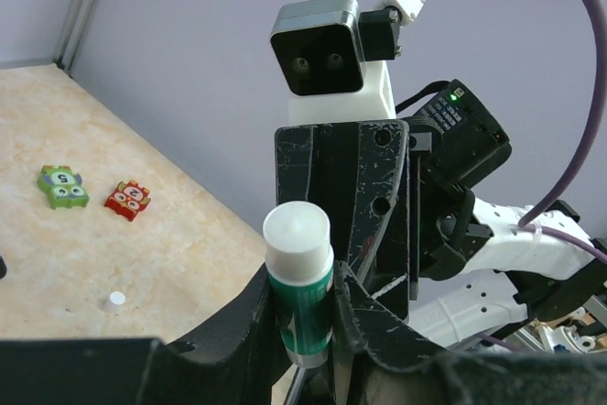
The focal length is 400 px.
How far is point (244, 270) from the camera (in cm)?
71.1
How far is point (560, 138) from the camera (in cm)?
64.9
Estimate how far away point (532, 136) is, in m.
0.66
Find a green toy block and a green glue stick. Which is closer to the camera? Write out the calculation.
Green toy block: pixel (59, 182), depth: about 56.8 cm
Green glue stick: pixel (297, 224), depth: about 10.7 cm
Compare the depths: 10.7 < 56.8
Answer: green glue stick
